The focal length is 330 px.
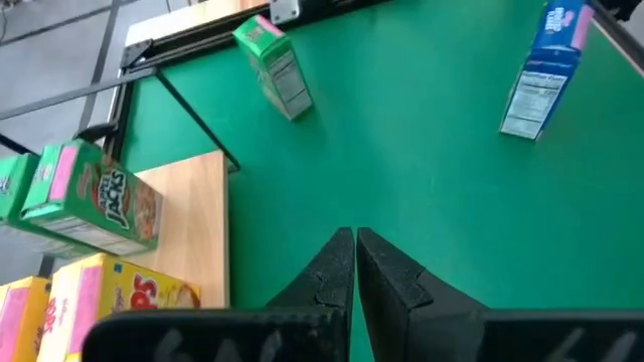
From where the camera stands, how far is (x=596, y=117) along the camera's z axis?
1.226 feet

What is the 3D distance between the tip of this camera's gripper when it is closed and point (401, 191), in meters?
0.28

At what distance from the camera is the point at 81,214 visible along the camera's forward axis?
28.1cm

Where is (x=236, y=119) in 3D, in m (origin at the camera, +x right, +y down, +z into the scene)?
(-0.133, -0.099, 0.495)

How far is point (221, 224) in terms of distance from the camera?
0.36m

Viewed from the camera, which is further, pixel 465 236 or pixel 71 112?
pixel 71 112

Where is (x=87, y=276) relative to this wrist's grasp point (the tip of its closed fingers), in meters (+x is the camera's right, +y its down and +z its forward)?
(-0.174, 0.044, 0.112)

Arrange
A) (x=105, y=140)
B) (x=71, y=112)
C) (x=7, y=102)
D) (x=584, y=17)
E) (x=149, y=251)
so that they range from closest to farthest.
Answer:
(x=584, y=17) < (x=149, y=251) < (x=105, y=140) < (x=71, y=112) < (x=7, y=102)

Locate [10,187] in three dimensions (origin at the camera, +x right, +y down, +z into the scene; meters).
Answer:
(-0.277, 0.003, 0.284)

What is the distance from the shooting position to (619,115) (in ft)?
1.21

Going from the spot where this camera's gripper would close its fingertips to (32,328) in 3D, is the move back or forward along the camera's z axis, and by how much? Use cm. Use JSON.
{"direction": "forward", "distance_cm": 11.5}

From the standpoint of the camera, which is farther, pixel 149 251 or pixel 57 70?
pixel 57 70

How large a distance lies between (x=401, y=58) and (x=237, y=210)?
321 mm

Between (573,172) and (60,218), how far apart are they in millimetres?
502

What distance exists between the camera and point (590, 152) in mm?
356

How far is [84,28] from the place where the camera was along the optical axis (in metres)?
2.46

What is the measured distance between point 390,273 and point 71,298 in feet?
0.78

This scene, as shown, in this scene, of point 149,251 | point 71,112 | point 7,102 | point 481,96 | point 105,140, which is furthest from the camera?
point 7,102

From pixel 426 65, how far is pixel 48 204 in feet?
1.51

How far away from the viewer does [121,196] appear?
0.33 metres

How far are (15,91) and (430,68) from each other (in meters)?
2.97

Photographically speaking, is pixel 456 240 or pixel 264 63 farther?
pixel 264 63

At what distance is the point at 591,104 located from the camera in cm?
38.2

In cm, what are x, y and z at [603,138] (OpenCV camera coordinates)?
(31.1, -5.1, 36.0)

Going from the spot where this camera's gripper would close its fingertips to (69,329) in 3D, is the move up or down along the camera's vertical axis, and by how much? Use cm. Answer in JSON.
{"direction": "down", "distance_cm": 7.3}

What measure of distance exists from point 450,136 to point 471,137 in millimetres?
24

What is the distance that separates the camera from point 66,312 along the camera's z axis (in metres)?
0.21
